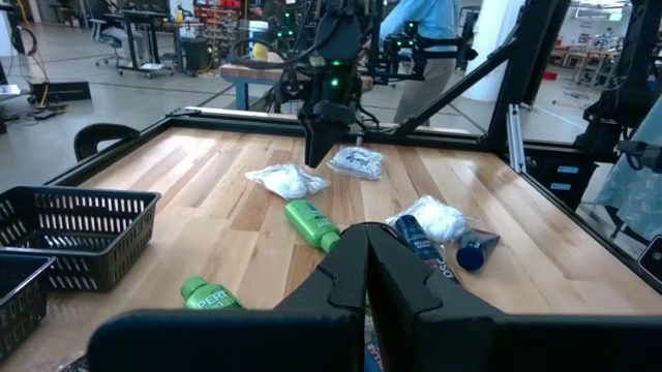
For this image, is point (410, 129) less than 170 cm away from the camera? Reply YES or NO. YES
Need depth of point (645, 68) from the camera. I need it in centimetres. approx. 65 cm
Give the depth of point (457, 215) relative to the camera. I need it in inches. approx. 17 in
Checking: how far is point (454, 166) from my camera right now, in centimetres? approx. 66 cm
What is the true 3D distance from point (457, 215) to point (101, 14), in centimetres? approx. 515 cm
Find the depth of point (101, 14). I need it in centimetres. approx. 404 cm
